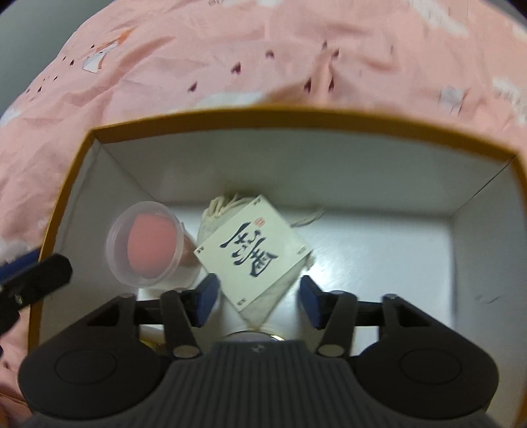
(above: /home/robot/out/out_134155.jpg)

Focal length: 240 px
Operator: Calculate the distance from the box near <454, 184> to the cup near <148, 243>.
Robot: About 23.2 centimetres.
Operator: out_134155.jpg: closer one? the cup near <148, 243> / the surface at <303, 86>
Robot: The cup near <148, 243> is closest.
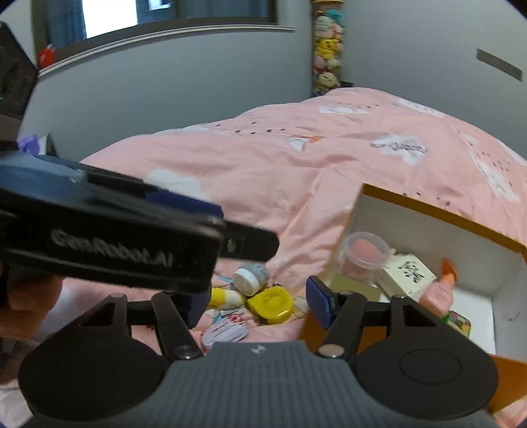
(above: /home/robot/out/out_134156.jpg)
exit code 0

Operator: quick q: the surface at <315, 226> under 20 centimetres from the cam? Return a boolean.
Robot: False
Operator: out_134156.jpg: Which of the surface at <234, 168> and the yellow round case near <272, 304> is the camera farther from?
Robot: The surface at <234, 168> is more distant.
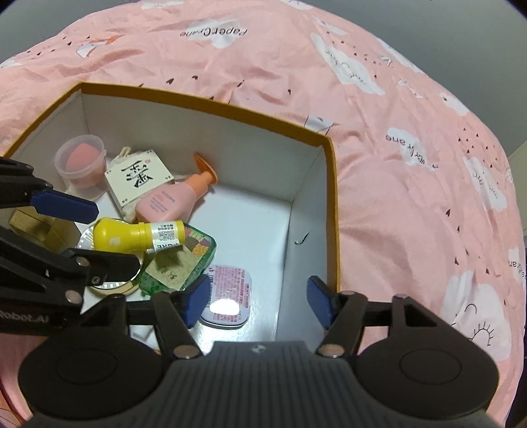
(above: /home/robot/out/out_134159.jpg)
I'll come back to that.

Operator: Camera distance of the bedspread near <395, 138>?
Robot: Somewhere near 45.4 centimetres.
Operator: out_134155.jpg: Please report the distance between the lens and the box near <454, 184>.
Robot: It's about 14.0 centimetres away.
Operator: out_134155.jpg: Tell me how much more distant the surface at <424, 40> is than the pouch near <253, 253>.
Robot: 6.0 centimetres more distance.
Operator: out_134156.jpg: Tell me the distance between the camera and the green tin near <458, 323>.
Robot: Around 21.3 centimetres.
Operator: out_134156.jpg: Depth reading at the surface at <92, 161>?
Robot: It's roughly 32.1 centimetres from the lens.
